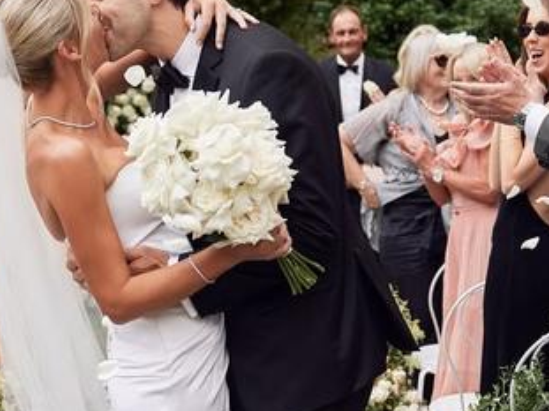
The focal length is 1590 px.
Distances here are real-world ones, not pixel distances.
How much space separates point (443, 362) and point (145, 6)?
2.83 m

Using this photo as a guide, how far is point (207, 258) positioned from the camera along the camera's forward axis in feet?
12.2

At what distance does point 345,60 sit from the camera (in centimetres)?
1023

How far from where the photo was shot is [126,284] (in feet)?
12.5

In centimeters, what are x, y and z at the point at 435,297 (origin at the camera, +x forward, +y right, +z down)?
(875, 87, 50)

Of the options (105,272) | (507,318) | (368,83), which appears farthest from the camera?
(368,83)

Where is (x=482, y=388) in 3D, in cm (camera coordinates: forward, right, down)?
(599, 77, 68)

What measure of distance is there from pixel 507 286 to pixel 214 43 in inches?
90.7

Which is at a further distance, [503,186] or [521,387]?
[503,186]

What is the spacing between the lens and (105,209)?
379cm

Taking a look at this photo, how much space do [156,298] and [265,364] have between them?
327 millimetres

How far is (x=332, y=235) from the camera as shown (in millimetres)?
3863

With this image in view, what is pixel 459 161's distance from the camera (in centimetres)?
700

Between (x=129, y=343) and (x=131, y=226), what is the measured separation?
31 cm

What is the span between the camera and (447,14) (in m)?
15.5

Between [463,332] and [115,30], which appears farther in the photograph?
[463,332]

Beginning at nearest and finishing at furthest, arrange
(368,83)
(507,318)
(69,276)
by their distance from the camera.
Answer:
(69,276) → (507,318) → (368,83)

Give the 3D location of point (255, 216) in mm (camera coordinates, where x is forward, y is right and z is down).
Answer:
(3583, -44, 24)

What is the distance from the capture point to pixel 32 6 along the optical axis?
12.8 feet

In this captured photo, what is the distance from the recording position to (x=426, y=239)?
8.36 metres

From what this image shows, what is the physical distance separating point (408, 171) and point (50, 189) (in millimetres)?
4765

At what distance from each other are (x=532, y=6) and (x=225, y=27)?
207 centimetres

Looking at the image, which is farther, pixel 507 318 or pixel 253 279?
pixel 507 318
